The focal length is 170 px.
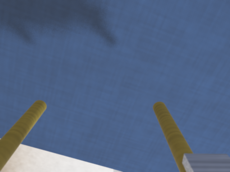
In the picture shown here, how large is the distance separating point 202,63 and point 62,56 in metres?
0.19

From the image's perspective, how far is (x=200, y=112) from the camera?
10.15 inches

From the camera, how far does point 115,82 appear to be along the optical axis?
9.55 inches

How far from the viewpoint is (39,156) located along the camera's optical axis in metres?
1.12

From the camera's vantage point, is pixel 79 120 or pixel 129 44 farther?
pixel 79 120

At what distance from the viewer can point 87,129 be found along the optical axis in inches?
10.74

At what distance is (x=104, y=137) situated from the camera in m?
0.28

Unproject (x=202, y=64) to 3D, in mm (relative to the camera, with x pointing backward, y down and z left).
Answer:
(-230, -28, -116)

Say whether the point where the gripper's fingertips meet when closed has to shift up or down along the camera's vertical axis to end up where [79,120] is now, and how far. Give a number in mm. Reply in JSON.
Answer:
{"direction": "down", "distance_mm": 38}

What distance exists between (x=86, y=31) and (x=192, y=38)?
134 millimetres

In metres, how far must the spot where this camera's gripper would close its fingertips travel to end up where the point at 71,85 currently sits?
0.12

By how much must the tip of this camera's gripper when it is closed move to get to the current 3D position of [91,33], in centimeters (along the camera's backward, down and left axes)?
(-7.7, -8.3, 1.7)

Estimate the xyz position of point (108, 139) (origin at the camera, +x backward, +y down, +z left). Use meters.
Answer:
(-0.279, 0.086, 0.011)

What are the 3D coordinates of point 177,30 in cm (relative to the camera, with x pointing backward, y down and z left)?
(-21.5, -6.9, -7.7)

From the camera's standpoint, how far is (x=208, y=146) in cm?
28.1

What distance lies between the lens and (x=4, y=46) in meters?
0.23

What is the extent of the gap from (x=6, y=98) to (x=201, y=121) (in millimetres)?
293

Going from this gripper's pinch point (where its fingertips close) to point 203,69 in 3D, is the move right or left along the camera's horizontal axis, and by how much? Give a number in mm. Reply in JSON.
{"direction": "right", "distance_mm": 131}

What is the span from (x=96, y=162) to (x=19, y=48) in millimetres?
215

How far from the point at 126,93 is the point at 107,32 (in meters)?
0.09

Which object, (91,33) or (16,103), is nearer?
(91,33)

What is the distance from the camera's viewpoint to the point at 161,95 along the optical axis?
0.815 ft

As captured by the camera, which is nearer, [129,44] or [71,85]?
[129,44]

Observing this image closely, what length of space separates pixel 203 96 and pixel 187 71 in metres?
0.05

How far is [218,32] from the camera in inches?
8.45
